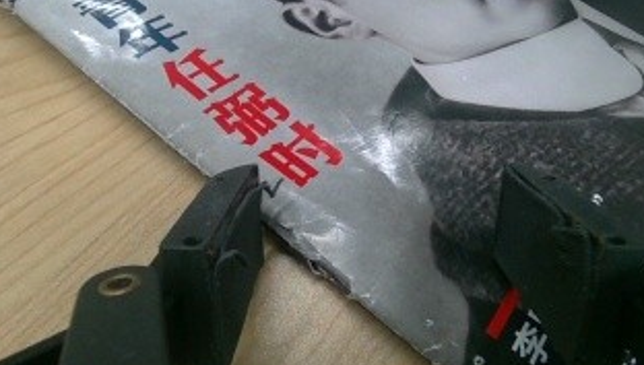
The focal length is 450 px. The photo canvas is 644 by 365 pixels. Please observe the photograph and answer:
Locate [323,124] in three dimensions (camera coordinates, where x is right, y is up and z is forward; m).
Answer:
(0.000, 0.014, 0.107)

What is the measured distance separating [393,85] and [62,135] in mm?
91

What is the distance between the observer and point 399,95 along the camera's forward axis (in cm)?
11.7

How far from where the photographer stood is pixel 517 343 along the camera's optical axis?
0.085 m

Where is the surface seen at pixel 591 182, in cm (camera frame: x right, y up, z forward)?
(6.3, 0.0, 10.2)

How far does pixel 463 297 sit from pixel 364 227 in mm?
25

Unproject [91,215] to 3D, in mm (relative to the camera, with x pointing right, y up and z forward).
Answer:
(-57, -8, 112)

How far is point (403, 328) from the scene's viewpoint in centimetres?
9.7

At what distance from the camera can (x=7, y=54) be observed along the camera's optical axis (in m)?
0.138

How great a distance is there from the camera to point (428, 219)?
0.316 feet

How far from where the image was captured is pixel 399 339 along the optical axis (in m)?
0.099

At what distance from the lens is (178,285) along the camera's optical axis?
66 millimetres

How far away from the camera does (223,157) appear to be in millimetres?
100

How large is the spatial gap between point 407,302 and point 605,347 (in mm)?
40

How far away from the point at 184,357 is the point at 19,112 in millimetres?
98

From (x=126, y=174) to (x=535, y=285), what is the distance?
99 mm

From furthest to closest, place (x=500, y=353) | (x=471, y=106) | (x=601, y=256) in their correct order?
(x=471, y=106) > (x=500, y=353) > (x=601, y=256)

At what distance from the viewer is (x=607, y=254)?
0.208ft

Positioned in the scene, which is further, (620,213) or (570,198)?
(620,213)

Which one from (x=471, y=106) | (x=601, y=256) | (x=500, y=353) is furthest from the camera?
(x=471, y=106)

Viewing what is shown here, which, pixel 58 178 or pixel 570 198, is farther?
pixel 58 178

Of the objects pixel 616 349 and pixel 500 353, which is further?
pixel 500 353

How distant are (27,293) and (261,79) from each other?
0.073 m
